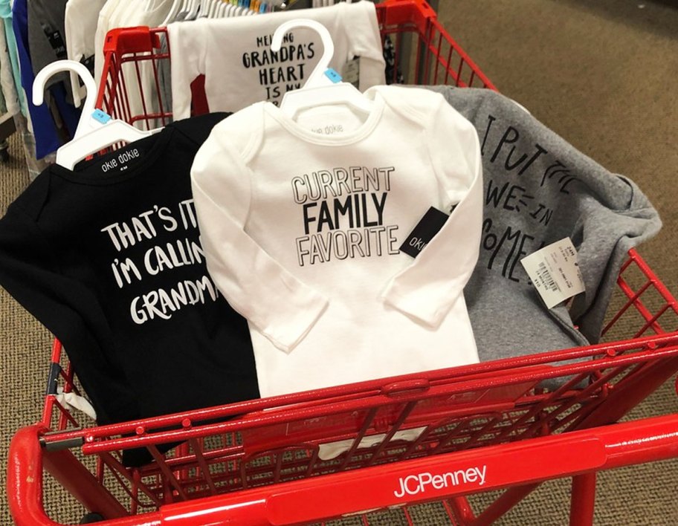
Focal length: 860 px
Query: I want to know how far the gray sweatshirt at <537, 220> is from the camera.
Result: ~0.926 meters
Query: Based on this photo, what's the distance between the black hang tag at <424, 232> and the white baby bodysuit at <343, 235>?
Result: ~0.081 meters
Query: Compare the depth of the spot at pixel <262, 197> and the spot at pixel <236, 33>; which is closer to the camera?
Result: the spot at pixel <262, 197>
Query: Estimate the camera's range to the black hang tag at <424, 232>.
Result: ~0.866 meters
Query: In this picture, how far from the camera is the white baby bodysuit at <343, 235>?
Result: ~0.857 meters
